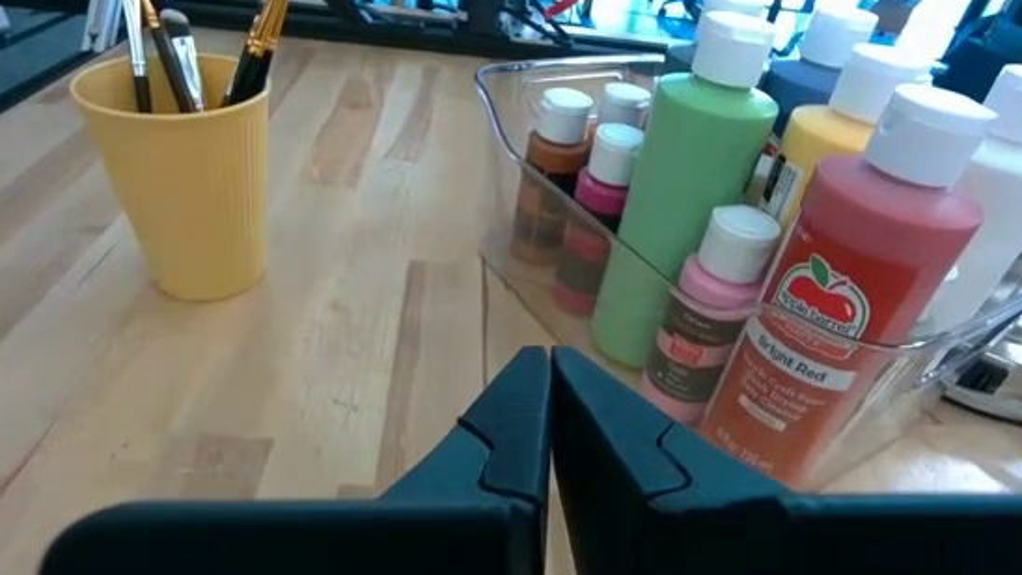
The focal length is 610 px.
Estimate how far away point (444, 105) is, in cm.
56.9
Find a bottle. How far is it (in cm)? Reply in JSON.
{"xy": [713, 116], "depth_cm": 22.9}
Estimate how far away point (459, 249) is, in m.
0.382
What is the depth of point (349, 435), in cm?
26.0
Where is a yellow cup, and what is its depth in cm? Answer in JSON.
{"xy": [185, 159], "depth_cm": 25.9}
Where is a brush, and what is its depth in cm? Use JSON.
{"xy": [174, 19], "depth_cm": 29.2}
